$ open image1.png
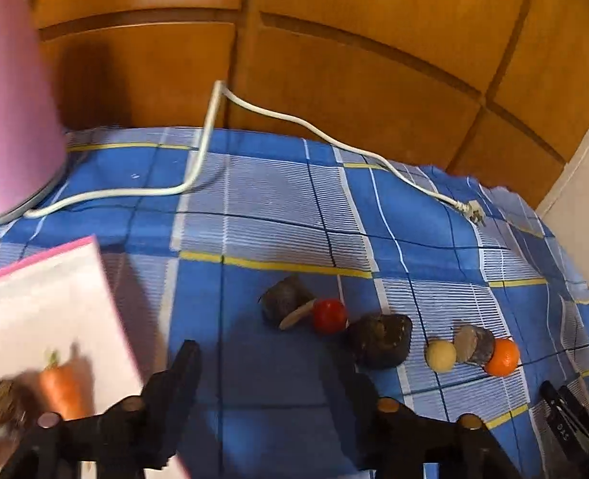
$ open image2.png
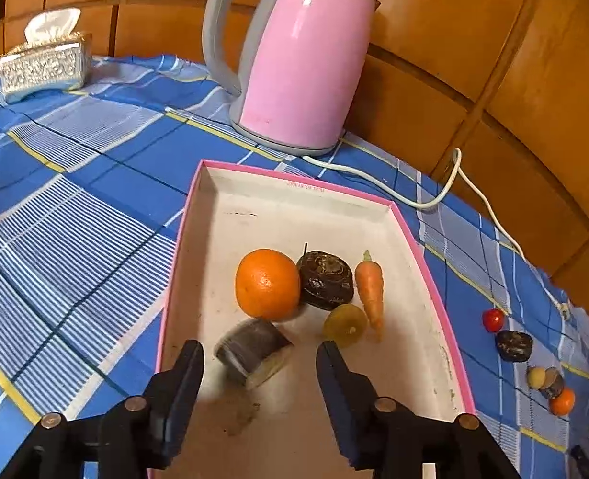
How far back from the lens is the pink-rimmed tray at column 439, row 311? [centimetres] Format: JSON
{"answer_cm": 20.0}

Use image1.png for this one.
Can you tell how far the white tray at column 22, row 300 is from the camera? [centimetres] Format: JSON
{"answer_cm": 13.8}

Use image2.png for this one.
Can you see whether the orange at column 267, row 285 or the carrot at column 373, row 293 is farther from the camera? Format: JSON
{"answer": "carrot"}

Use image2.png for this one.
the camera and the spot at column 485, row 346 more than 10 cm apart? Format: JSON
{"answer": true}

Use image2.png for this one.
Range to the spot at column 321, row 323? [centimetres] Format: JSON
{"answer_cm": 18.9}

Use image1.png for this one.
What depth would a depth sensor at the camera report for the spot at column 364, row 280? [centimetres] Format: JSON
{"answer_cm": 24.9}

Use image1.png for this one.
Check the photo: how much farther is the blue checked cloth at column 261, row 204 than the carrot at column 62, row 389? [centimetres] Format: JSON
{"answer_cm": 16.9}

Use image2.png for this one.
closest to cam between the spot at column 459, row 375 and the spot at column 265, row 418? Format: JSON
{"answer": "spot at column 265, row 418"}

